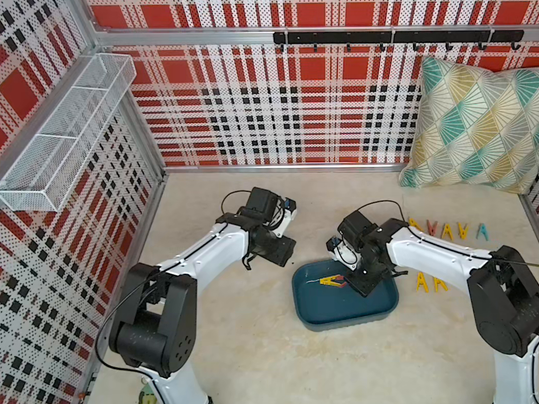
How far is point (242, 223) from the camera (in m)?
0.684
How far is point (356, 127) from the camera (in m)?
1.191
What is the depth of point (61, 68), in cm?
82.4
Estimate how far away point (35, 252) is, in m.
0.743
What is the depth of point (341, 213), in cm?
113.6
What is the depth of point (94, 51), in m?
0.901
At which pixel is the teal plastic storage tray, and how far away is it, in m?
(320, 302), 0.947 m
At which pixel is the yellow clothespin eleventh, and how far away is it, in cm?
(422, 283), 96.7 cm
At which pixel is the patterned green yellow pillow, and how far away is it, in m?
(473, 126), 0.957 m
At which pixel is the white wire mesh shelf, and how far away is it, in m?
(41, 177), 0.700 m
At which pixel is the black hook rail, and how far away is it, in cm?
(439, 37), 92.3 cm
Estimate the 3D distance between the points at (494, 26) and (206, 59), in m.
0.725
